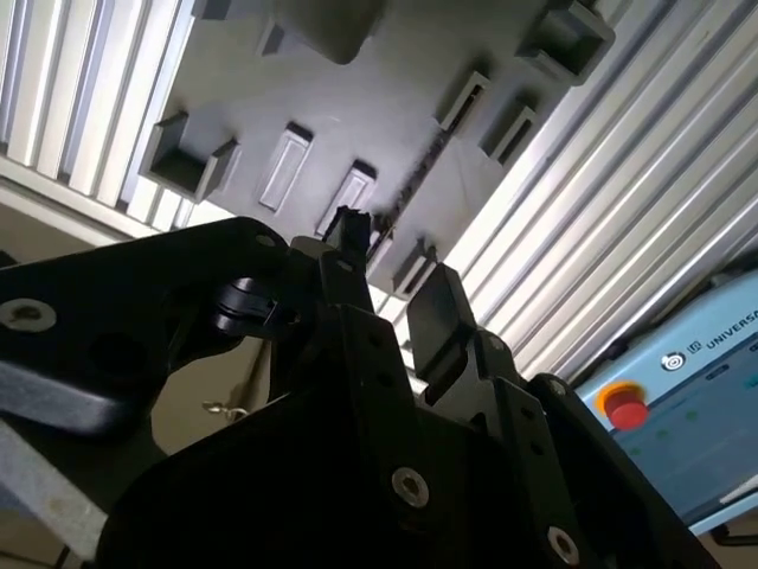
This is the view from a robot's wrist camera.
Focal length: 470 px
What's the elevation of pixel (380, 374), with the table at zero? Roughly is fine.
24 centimeters.
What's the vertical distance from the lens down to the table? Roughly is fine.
30 centimeters.
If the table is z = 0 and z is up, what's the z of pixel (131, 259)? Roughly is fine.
23 centimeters.
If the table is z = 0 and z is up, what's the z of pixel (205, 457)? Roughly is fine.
26 centimeters.
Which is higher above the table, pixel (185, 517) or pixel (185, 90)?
Pixel (185, 517).
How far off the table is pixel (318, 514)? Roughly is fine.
26 centimeters.
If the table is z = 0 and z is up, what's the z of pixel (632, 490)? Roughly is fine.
25 centimeters.
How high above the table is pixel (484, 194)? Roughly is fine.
0 centimeters.
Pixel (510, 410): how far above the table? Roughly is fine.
24 centimeters.
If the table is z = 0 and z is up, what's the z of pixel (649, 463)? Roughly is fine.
3 centimeters.
